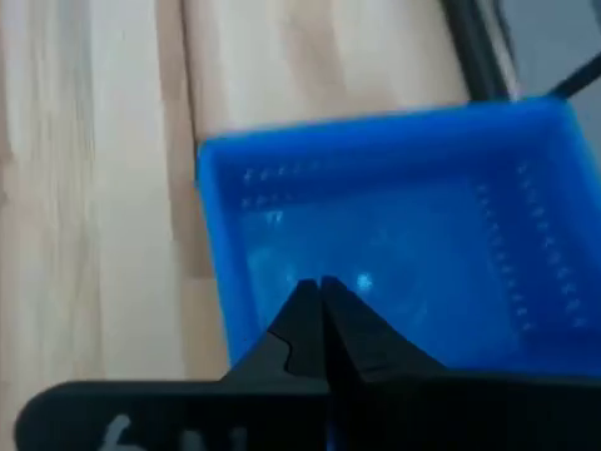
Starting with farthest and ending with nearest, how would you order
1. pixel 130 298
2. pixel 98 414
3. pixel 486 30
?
1. pixel 486 30
2. pixel 130 298
3. pixel 98 414

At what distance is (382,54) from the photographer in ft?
1.054

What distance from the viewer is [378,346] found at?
6.9cm

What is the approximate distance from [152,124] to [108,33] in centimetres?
8.0

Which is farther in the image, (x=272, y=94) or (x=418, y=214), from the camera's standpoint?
(x=272, y=94)

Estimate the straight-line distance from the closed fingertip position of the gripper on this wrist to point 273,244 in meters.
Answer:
0.145

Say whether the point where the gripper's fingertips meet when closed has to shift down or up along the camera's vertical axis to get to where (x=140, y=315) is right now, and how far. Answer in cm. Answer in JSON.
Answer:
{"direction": "down", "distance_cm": 3.4}

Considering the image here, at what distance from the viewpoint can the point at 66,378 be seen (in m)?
0.215

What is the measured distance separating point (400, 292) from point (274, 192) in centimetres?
9.4

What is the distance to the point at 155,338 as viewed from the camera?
231 mm

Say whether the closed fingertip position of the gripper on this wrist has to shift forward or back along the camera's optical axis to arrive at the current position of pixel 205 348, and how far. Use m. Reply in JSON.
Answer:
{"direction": "forward", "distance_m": 0.125}

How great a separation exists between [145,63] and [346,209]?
0.578 feet

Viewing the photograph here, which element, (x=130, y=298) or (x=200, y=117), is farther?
(x=200, y=117)

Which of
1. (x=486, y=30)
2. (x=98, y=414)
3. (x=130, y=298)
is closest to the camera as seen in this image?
(x=98, y=414)

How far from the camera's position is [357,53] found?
0.317 m

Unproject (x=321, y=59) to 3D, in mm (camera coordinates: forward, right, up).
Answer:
(309, 15, 126)

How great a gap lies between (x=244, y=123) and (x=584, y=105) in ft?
5.605

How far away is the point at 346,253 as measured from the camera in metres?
0.244

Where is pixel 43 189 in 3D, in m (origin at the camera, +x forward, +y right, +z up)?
(0.242, -0.161, 0.022)

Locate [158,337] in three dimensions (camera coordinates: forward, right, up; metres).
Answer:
(0.231, -0.083, -0.066)

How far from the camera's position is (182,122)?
27.3 centimetres

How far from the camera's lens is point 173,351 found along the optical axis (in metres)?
0.231

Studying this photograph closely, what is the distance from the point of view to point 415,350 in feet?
0.226

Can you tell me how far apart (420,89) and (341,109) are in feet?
0.221

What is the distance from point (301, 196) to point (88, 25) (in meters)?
0.198

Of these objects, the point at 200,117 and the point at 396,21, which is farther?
the point at 396,21

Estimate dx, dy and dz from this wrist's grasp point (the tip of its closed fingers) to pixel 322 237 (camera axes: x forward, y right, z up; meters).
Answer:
(0.142, 0.010, 0.012)
